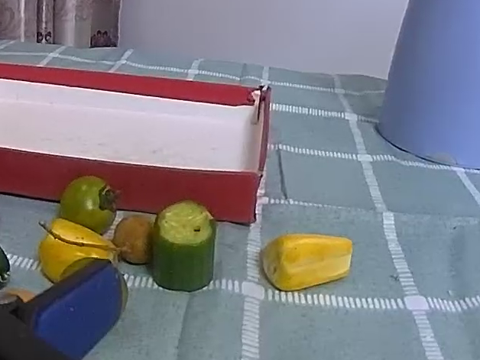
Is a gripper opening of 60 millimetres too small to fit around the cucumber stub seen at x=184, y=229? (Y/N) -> N
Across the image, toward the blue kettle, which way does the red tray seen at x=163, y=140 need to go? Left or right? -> Right
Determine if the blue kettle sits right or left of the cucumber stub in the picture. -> Right
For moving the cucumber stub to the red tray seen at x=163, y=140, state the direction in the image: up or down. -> Up
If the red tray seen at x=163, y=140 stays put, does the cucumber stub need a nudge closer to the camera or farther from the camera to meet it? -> Farther
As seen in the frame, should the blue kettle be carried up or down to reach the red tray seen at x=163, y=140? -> Down
